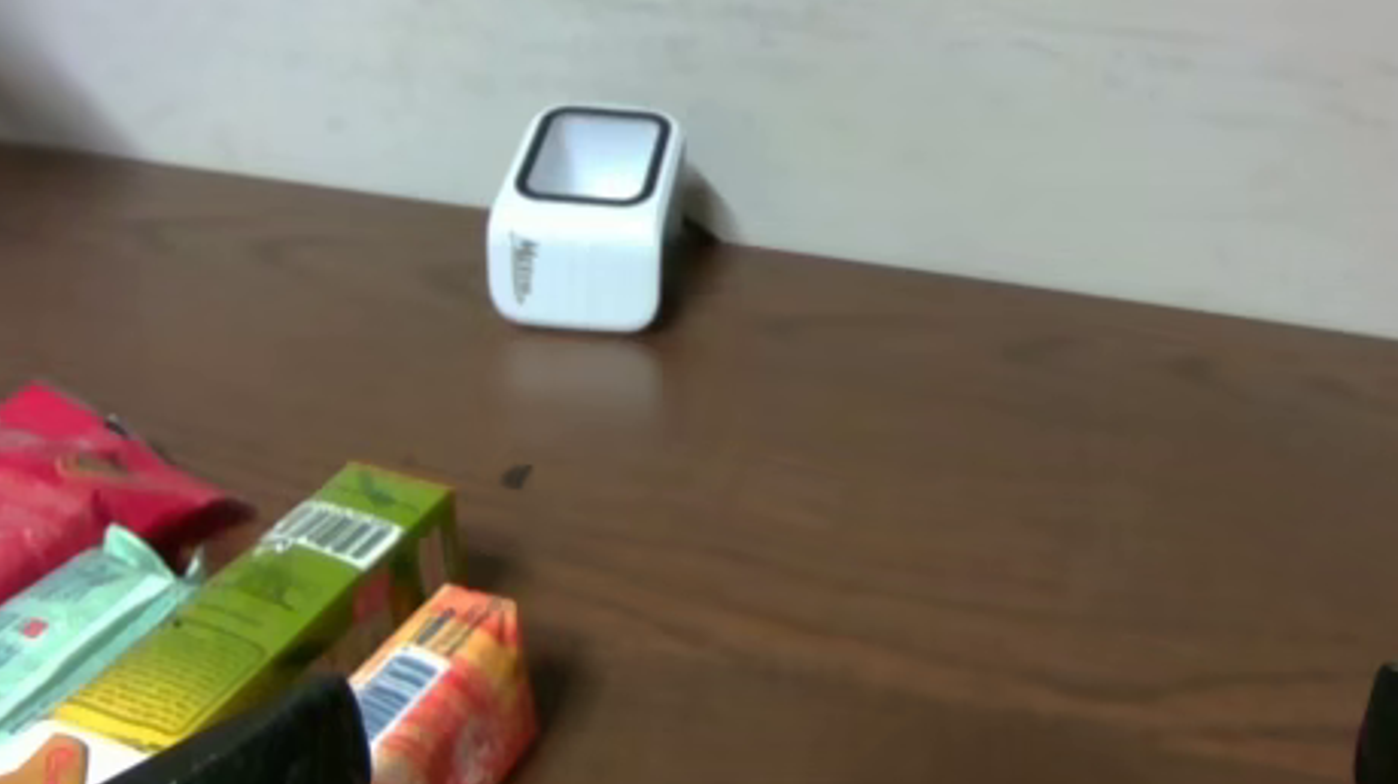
Query: Estimate the white scanner seen at (585, 220)'s real width, not how big it looks in the image.
Result: around 9.1 cm
Query: Which of the orange carton seen at (442, 682) and the white scanner seen at (585, 220) is at the front, depth-wise?
Result: the orange carton
